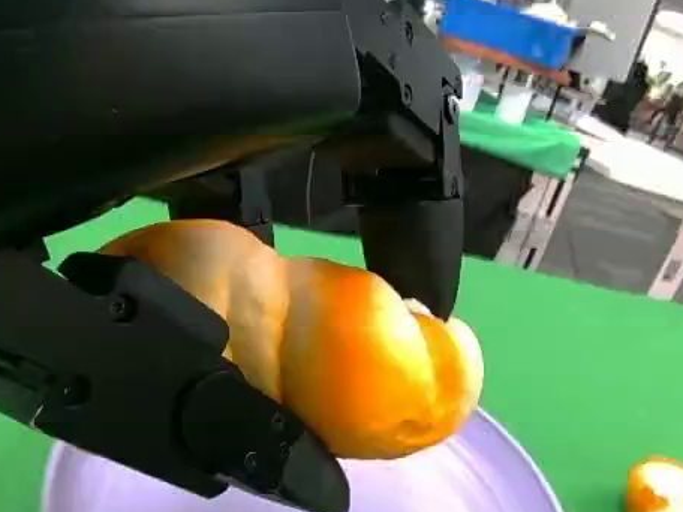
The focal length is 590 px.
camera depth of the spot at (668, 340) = 0.505 metres
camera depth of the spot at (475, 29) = 1.053 metres
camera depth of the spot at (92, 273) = 0.089 metres
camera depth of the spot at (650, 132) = 4.623 metres
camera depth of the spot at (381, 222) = 0.150 metres
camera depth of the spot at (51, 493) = 0.185 metres
